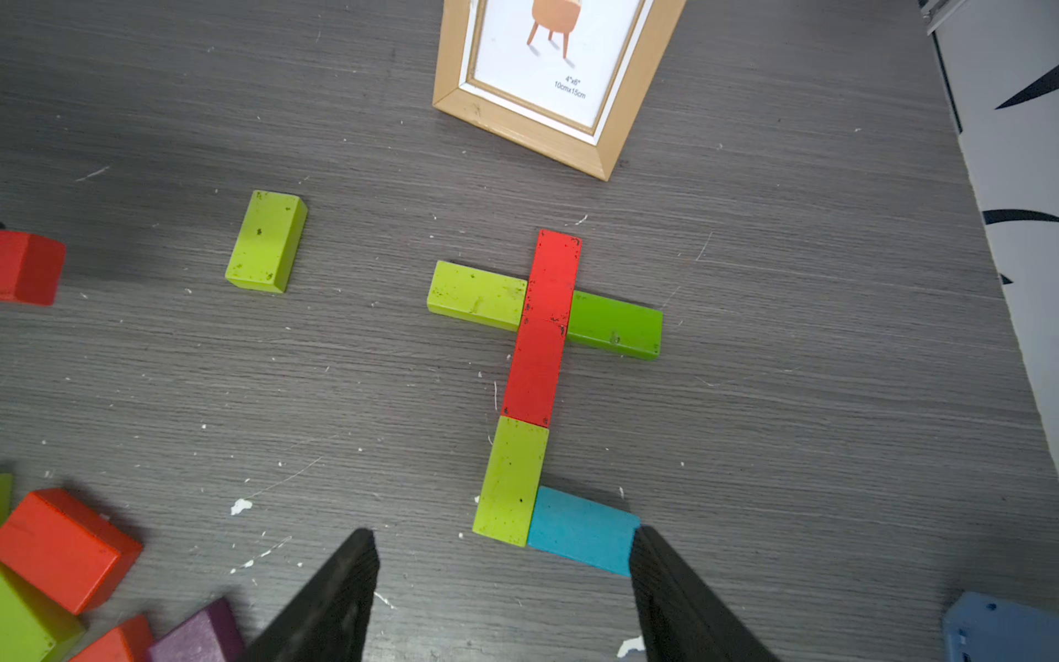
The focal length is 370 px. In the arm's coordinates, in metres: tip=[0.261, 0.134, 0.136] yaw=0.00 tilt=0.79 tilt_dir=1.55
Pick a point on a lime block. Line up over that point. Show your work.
Lime block: pixel (511, 481)
Going straight down, the gripper lands at: (506, 506)
Offset right in the picture ≈ 0.002 m
Offset up in the picture ≈ 0.011 m
Picture right, in the arm's axes = (cos(yaw), sin(yaw)) = (cos(0.00), sin(0.00)) = (1.000, 0.000)
Picture up, in the arm's axes = (-sin(yaw), cos(yaw)) = (0.000, 1.000)
Move = offset right × picture right + offset up × picture up = 0.002 × (1.000, 0.000) + 0.011 × (0.000, 1.000) = (0.002, 0.011) m
Target = tip + move = (0.261, 0.134) + (0.002, 0.011) = (0.263, 0.145) m
Length of the move = √(0.002² + 0.011²) = 0.011 m
Lined up to begin with (within 0.02 m)? 0.011 < 0.02, so yes
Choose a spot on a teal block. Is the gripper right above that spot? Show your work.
Teal block: pixel (582, 530)
Going straight down, the gripper lands at: (506, 506)
Offset right in the picture ≈ 0.041 m
Offset up in the picture ≈ -0.011 m
Picture right, in the arm's axes = (cos(yaw), sin(yaw)) = (cos(0.00), sin(0.00)) = (1.000, 0.000)
Picture up, in the arm's axes = (-sin(yaw), cos(yaw)) = (0.000, 1.000)
Move = offset right × picture right + offset up × picture up = 0.041 × (1.000, 0.000) + (-0.011) × (0.000, 1.000) = (0.041, -0.011) m
Target = tip + move = (0.261, 0.134) + (0.041, -0.011) = (0.302, 0.123) m
Length of the move = √(0.041² + (-0.011)²) = 0.042 m
Lined up (within 0.02 m)? 0.042 ≥ 0.02, so no
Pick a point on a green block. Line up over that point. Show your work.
Green block: pixel (615, 327)
Going straight down, the gripper lands at: (506, 506)
Offset right in the picture ≈ 0.066 m
Offset up in the picture ≈ 0.095 m
Picture right, in the arm's axes = (cos(yaw), sin(yaw)) = (cos(0.00), sin(0.00)) = (1.000, 0.000)
Picture up, in the arm's axes = (-sin(yaw), cos(yaw)) = (0.000, 1.000)
Move = offset right × picture right + offset up × picture up = 0.066 × (1.000, 0.000) + 0.095 × (0.000, 1.000) = (0.066, 0.095) m
Target = tip + move = (0.261, 0.134) + (0.066, 0.095) = (0.327, 0.229) m
Length of the move = √(0.066² + 0.095²) = 0.116 m
Lined up to begin with (within 0.02 m)? 0.116 ≥ 0.02, so no
